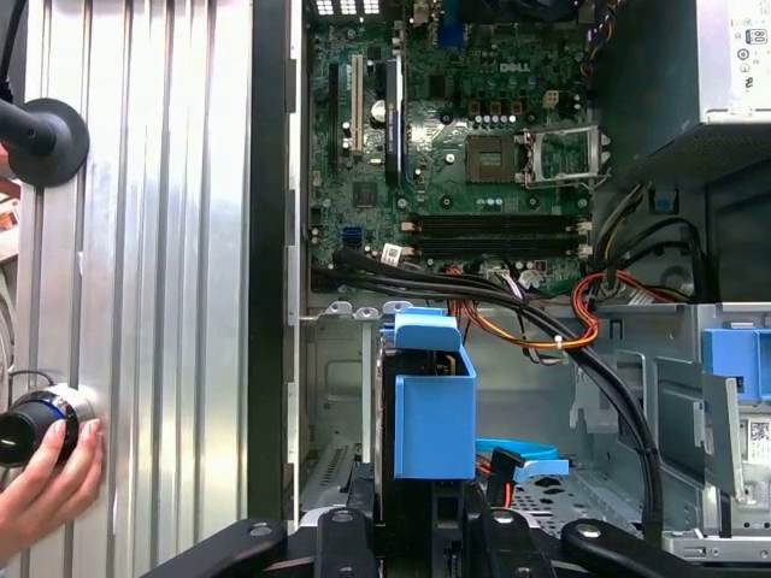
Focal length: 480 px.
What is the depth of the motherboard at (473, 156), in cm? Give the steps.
Actual span ≈ 24.7 cm
Edge pixels: (311, 154), (603, 159)
Span in pixels = √((603 - 311)² + (159 - 154)²) = 292 px
Distance from the camera = focal length · actual span / span in pixels = 480 · 24.7 / 292 = 40.6 cm
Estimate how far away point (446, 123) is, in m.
0.420
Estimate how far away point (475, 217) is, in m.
0.411
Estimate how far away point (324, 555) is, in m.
0.088
